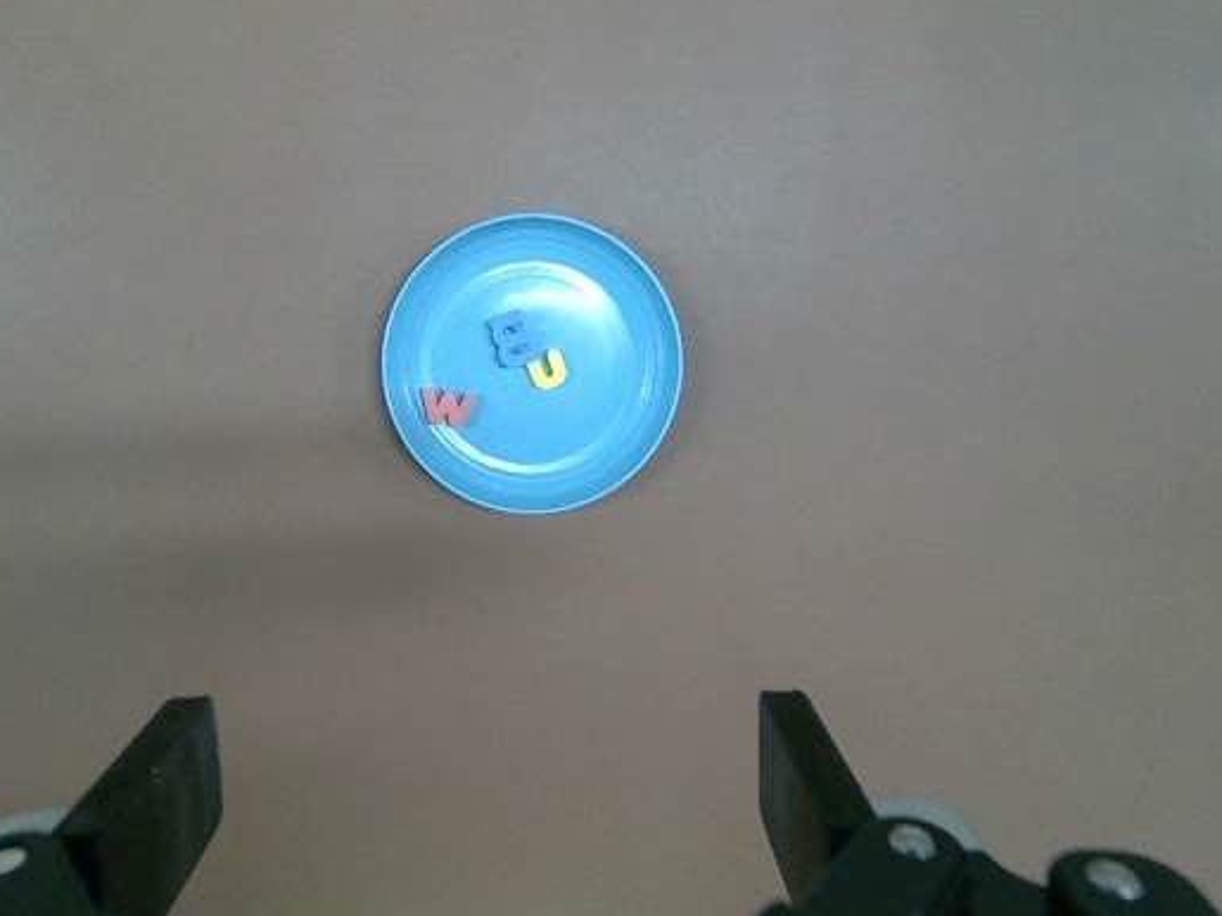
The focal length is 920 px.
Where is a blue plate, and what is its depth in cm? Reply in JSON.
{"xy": [532, 345], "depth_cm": 61.8}
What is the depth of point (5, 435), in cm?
61.5
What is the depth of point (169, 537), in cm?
62.6
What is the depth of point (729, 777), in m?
0.657
